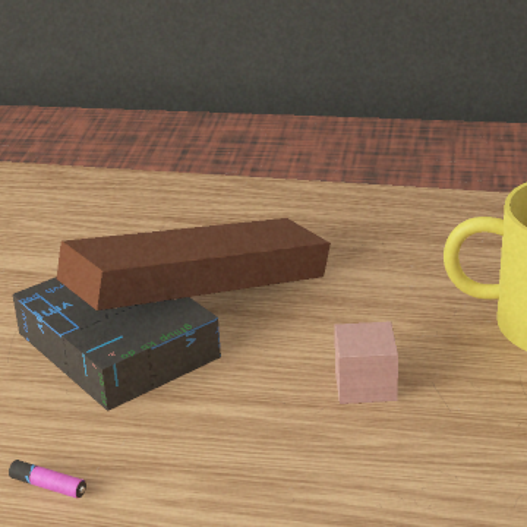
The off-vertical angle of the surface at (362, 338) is 90 deg.
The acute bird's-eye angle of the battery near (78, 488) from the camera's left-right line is 26 deg.
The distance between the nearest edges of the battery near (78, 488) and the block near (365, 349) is 157 millimeters.
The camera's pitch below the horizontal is 31 deg.
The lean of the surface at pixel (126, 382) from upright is 0 deg.
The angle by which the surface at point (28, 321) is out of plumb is 0 deg.
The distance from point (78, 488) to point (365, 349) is 182 millimeters.
